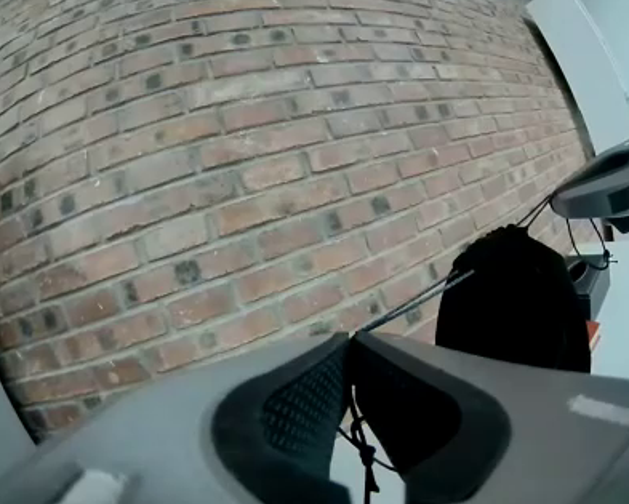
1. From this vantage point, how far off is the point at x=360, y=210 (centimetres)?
43.7 centimetres
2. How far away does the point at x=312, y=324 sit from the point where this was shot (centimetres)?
42.1 centimetres
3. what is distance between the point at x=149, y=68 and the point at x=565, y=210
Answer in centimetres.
64.4 centimetres
